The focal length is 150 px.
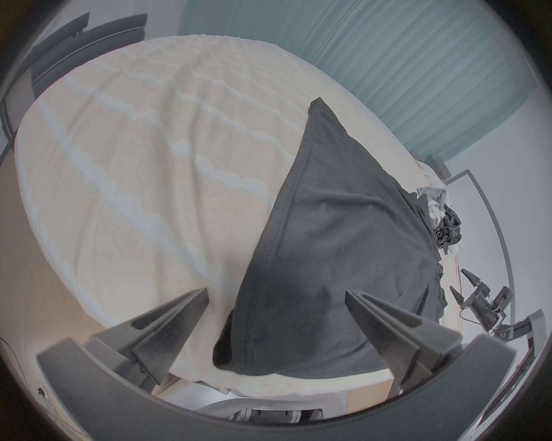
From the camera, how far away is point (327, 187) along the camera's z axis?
174mm

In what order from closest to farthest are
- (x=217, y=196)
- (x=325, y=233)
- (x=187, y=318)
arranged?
(x=187, y=318) → (x=217, y=196) → (x=325, y=233)

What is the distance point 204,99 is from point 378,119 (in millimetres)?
1238

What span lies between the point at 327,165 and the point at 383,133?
0.763 meters

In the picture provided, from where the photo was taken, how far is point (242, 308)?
0.290 feet

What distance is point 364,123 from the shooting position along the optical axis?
48.5 centimetres

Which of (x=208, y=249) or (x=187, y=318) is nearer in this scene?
(x=187, y=318)

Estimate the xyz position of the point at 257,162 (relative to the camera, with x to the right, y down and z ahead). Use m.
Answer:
(-0.018, -0.061, 0.149)

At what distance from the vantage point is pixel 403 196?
31.7 centimetres

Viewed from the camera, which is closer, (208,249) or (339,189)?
(208,249)

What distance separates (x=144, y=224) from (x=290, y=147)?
0.595ft

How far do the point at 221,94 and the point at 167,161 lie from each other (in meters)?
0.152

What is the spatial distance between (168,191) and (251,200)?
68mm

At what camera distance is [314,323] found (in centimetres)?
10.2

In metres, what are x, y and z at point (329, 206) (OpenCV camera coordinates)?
(0.061, -0.016, 0.161)

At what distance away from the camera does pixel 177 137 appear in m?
0.117

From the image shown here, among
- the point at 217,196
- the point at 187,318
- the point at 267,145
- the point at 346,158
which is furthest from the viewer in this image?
the point at 346,158

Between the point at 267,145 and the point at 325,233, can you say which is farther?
the point at 267,145

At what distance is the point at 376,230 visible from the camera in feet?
0.614

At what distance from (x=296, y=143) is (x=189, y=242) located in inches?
7.21

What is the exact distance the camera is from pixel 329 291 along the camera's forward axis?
11.8cm

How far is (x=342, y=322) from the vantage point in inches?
4.43

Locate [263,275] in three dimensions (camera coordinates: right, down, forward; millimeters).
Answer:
(-8, 39, 102)
